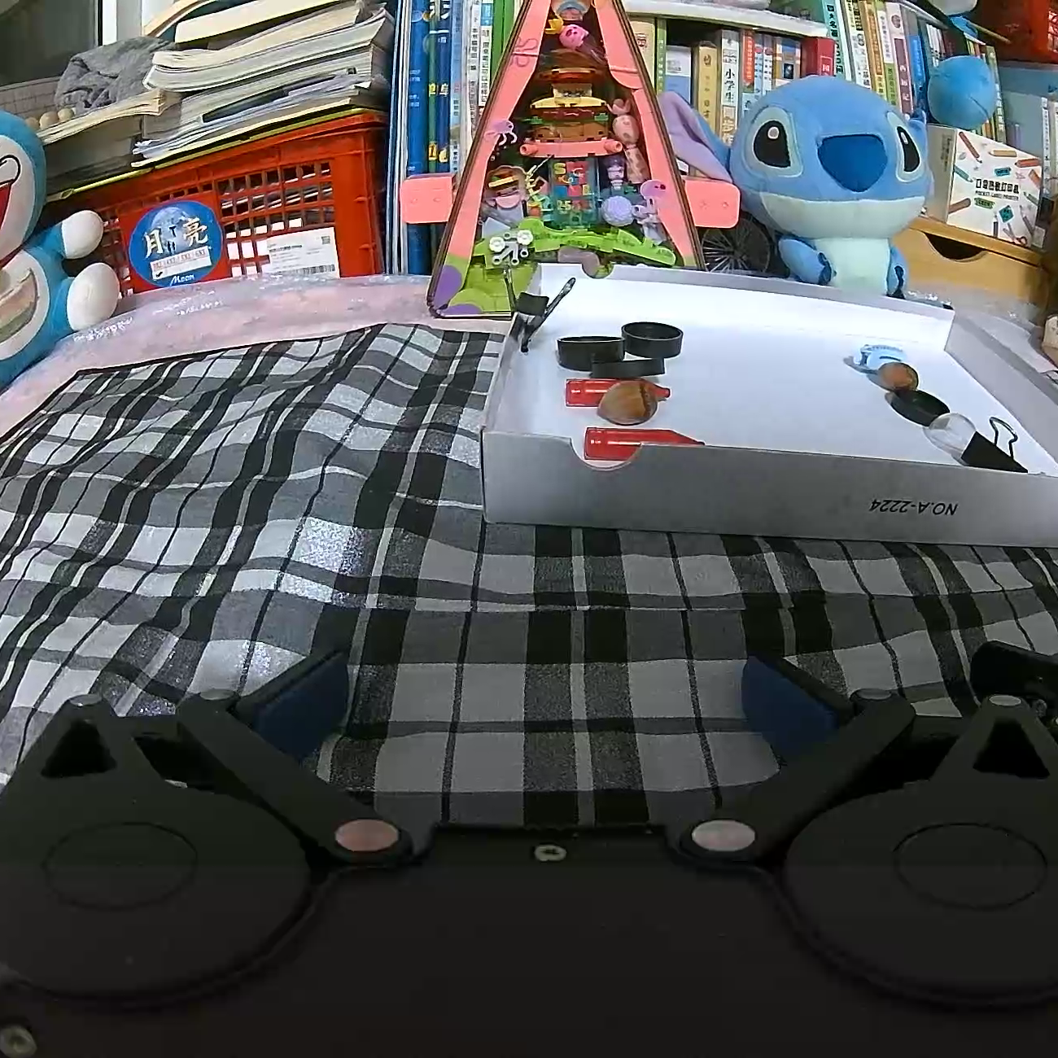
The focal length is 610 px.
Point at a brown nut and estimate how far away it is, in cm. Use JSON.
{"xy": [628, 400], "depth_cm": 25.4}
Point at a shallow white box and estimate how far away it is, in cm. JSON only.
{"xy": [797, 495], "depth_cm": 18.4}
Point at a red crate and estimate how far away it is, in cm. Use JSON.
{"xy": [242, 220], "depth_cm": 41.4}
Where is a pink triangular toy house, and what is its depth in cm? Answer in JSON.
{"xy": [564, 163], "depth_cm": 33.8}
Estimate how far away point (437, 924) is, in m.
0.046
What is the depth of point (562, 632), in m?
0.164
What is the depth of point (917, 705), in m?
0.139
